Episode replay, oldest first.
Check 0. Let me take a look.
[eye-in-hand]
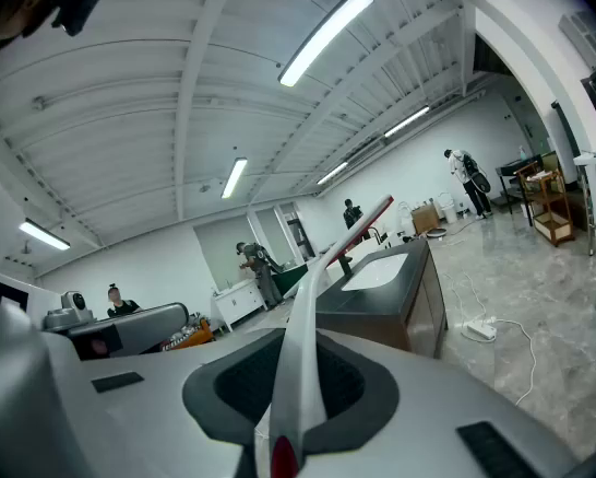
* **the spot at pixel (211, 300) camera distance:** 11 feet.
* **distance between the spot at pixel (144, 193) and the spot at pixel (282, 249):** 12 feet.
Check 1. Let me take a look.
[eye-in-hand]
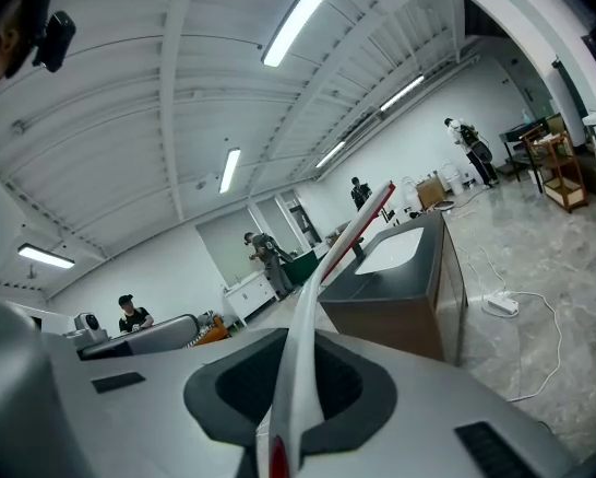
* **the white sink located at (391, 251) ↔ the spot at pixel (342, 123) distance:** 13 feet.
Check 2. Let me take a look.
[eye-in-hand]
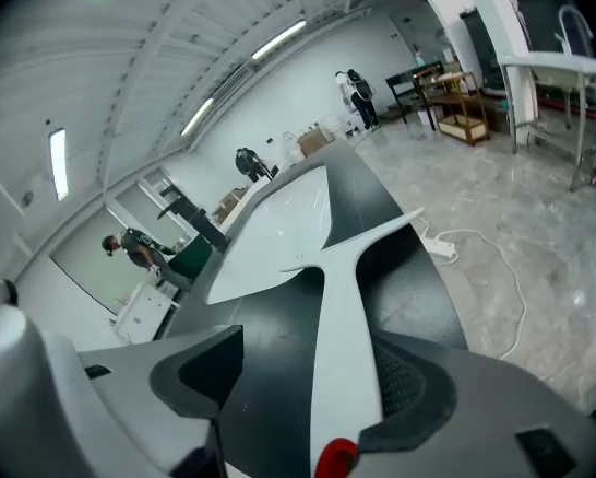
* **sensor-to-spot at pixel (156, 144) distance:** 10 feet.
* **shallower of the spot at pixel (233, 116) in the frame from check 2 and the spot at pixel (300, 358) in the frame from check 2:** The spot at pixel (300, 358) in the frame from check 2.
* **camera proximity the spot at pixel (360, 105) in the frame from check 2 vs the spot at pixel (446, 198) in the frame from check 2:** The spot at pixel (446, 198) in the frame from check 2.
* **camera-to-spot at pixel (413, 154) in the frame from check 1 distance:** 12 feet.
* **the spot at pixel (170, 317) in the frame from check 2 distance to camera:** 8 feet.
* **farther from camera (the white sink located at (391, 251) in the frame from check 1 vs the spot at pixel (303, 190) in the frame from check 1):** The spot at pixel (303, 190) in the frame from check 1.
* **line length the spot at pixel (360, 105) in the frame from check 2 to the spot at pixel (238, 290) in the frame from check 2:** 14 feet.
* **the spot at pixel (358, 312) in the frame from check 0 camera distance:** 2 feet.
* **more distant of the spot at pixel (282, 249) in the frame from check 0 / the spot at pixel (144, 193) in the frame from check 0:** The spot at pixel (282, 249) in the frame from check 0.
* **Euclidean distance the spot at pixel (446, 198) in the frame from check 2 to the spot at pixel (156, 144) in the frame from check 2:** 18 feet.
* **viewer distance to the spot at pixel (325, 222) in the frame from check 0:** 20 feet.
